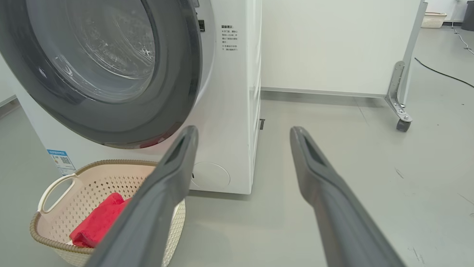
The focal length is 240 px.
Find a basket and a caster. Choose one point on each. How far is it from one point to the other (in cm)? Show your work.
Basket: at (107, 177), depth ≈ 60.0 cm
Caster: at (401, 124), depth ≈ 89.6 cm
Difference across the image ≈ 97.3 cm
Depth difference = 89.6 - 60.0 = 29.6 cm
Straight-line distance = √(difference across the image² + depth difference²) = √(97.3² + 29.6²) = 101.7 cm
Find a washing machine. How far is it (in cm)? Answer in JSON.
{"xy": [122, 16], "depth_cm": 45.8}
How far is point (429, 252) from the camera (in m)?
0.505
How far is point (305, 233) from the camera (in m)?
0.560
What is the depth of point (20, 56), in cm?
47.1
